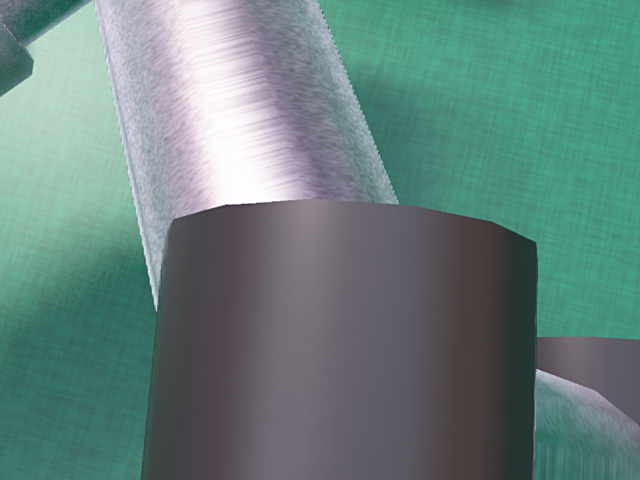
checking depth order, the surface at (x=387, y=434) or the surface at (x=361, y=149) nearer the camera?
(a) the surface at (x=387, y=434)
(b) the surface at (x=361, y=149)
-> (a) the surface at (x=387, y=434)
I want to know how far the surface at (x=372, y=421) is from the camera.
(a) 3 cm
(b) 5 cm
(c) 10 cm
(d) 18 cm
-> (d) 18 cm
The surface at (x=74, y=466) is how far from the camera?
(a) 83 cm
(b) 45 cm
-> (b) 45 cm
